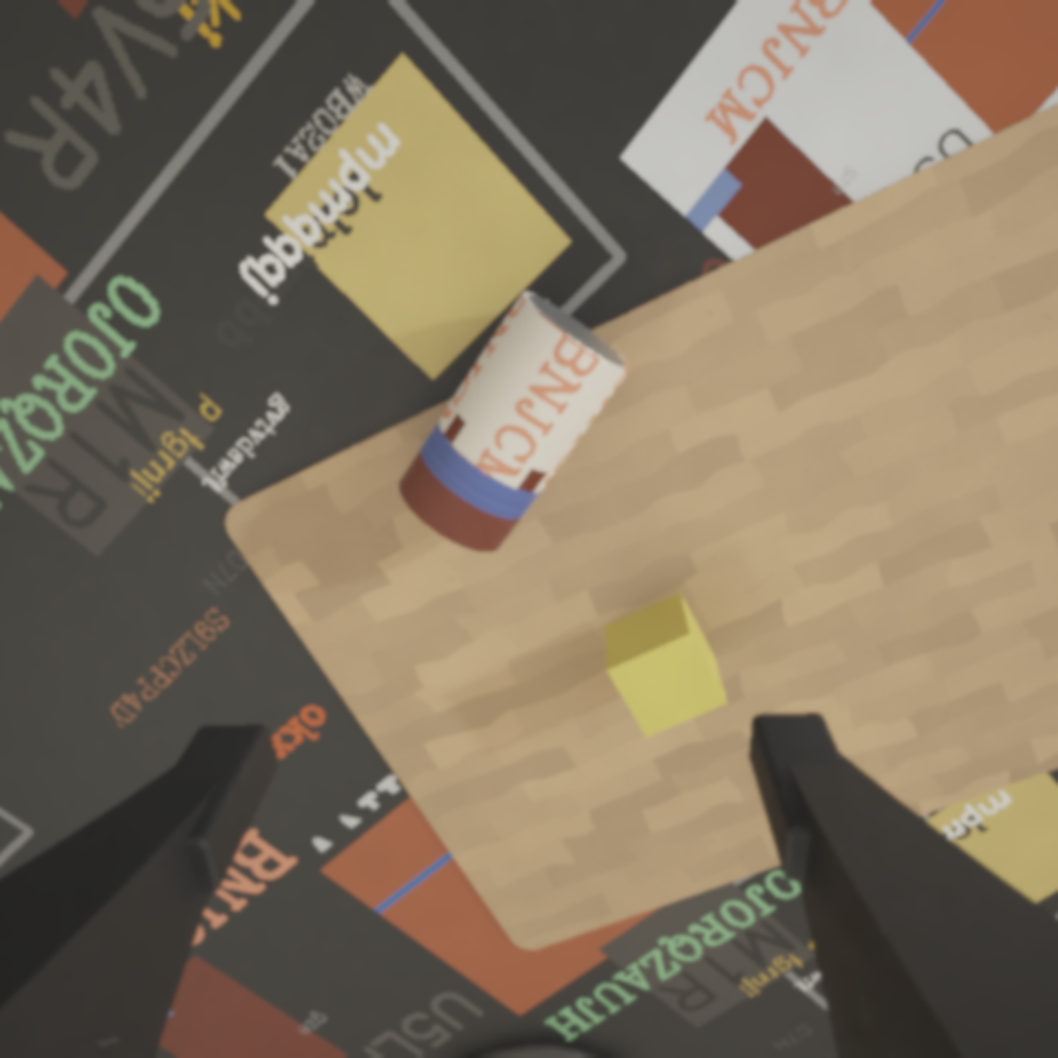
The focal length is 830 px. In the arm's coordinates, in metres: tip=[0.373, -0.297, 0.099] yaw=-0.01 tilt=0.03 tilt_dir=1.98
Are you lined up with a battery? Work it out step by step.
Battery: at (510, 426)
Where the gripper would land: (545, 477)
Offset right in the picture ≈ -0.007 m
Offset up in the picture ≈ 0.016 m
Picture right, in the arm's axes = (cos(yaw), sin(yaw)) = (cos(-0.01), sin(-0.01)) = (1.000, -0.010)
Picture up, in the arm's axes = (-sin(yaw), cos(yaw)) = (0.010, 1.000)
Move = offset right · picture right + offset up · picture up = -0.007 · (1.000, -0.010) + 0.016 · (0.010, 1.000) = (-0.007, 0.016) m
New position = tip + move = (0.373, -0.297) + (-0.007, 0.016) = (0.366, -0.281) m
Length of the move = √((-0.007)² + 0.016²) = 0.017 m
Lined up (within 0.02 m)? 0.017 < 0.02, so yes
